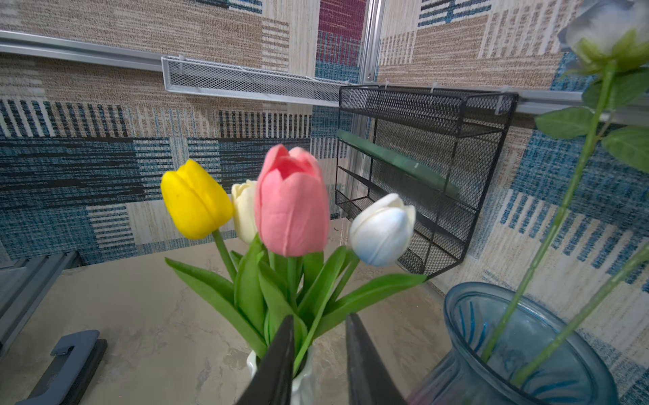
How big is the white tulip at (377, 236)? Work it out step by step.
Actual size ~ 4.1 cm
Edges: (358, 256), (409, 205)
Apparent size = sqrt((409 - 358)**2 + (256 - 205)**2) = 72 px
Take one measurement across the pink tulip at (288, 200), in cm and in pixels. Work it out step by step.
Actual size ~ 3.1 cm
Edges: (255, 200), (328, 200)
Apparent size = 328 - 255 = 73 px
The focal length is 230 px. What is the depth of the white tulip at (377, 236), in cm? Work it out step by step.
Distance = focal length * actual size / apparent size = 230 * 4.1 / 72 = 13.1 cm
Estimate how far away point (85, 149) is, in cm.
47.2
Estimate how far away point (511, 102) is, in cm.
34.5
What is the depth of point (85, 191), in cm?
49.9
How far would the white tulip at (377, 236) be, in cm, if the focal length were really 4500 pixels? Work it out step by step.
Distance = focal length * actual size / apparent size = 4500 * 4.1 / 72 = 256.2 cm
